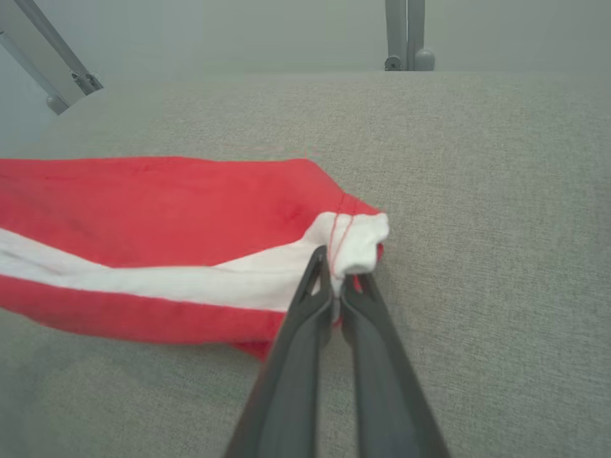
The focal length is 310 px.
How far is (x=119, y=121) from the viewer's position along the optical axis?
18.01 inches

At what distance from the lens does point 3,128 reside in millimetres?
888

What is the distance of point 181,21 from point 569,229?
88.1 centimetres

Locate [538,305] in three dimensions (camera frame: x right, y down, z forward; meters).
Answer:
(0.143, 0.047, 0.181)

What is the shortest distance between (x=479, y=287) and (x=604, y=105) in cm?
23.3

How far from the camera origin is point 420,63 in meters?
0.637

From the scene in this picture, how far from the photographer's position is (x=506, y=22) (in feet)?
1.702

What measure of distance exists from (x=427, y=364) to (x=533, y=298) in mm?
79

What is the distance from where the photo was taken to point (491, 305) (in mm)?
189

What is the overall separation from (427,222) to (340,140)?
124 mm

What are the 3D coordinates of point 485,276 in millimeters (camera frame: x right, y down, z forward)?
(119, 31, 199)

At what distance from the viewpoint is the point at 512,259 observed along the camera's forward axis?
0.657ft

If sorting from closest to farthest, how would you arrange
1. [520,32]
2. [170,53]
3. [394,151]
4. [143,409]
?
[143,409] → [394,151] → [520,32] → [170,53]

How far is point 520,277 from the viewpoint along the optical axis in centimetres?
19.2

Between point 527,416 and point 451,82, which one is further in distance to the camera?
point 451,82

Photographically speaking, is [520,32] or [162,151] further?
[520,32]

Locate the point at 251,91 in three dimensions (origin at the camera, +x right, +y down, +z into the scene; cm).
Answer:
(-6.9, -18.0, 41.5)

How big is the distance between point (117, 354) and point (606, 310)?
334mm

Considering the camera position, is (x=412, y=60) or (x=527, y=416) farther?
(x=412, y=60)

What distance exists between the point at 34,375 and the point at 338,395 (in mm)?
259

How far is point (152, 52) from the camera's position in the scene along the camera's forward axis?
867mm

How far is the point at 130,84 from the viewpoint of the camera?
0.542 m

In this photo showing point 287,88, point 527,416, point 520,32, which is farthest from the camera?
point 520,32
